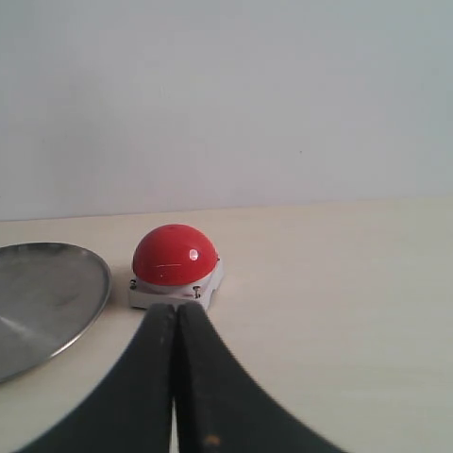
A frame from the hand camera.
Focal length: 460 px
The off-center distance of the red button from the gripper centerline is 0.6 cm right.
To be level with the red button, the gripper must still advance 31.7 cm.
